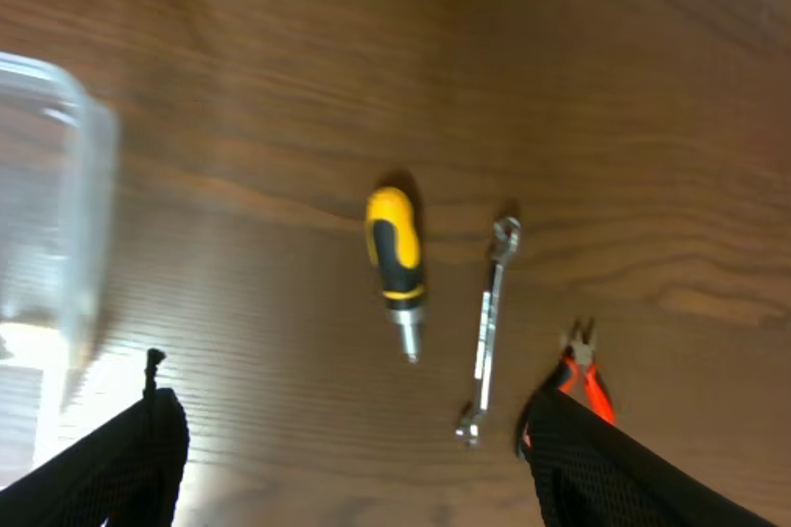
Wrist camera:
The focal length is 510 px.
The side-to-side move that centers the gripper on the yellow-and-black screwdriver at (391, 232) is 21 millimeters to the right.
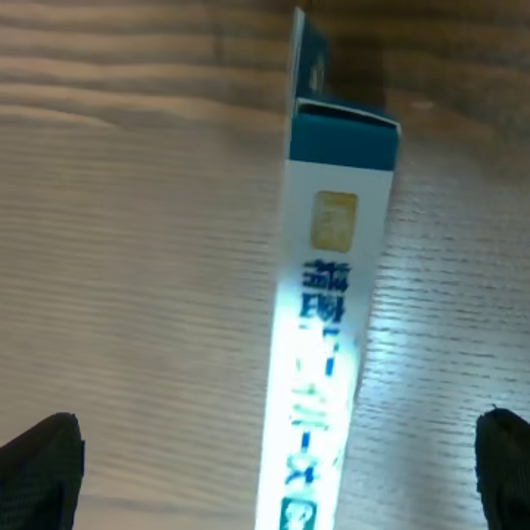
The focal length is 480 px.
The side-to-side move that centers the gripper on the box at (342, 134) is 9 millimeters to the right.
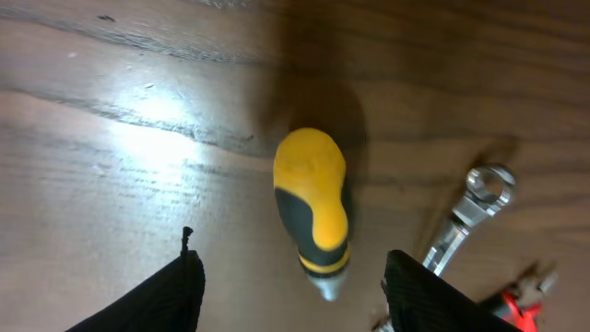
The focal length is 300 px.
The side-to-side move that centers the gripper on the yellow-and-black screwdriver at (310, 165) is 6 millimeters to the right.
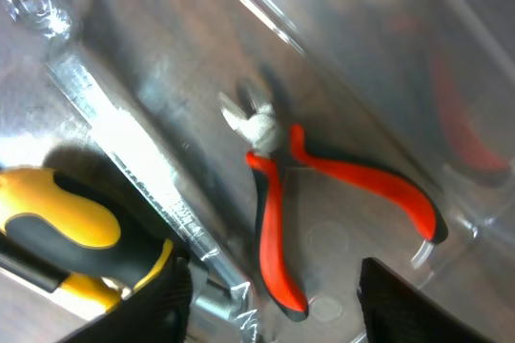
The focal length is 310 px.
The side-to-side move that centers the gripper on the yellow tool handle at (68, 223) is 73 millimeters to the left.
